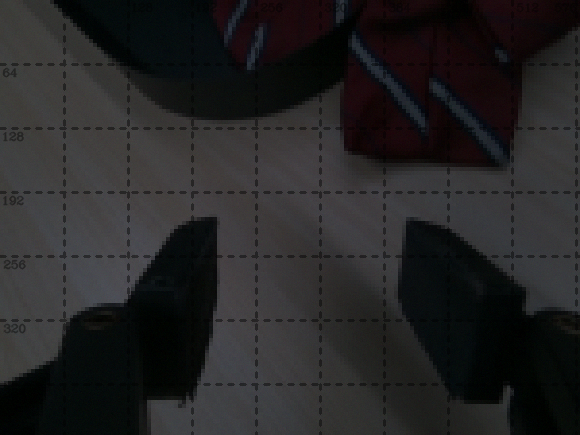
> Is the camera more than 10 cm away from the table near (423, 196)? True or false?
True
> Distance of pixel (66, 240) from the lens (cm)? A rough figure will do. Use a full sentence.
Along the camera's viewing axis, pixel (66, 240) is 17 cm out.
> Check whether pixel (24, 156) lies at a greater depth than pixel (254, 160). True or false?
True
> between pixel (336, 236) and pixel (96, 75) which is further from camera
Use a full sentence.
Depth comparison of pixel (336, 236) and pixel (96, 75): the farther is pixel (96, 75).
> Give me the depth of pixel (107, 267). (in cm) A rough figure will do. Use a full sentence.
The camera is separated from pixel (107, 267) by 16 cm.
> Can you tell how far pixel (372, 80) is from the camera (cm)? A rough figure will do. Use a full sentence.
The z-distance from the camera to pixel (372, 80) is 15 cm.
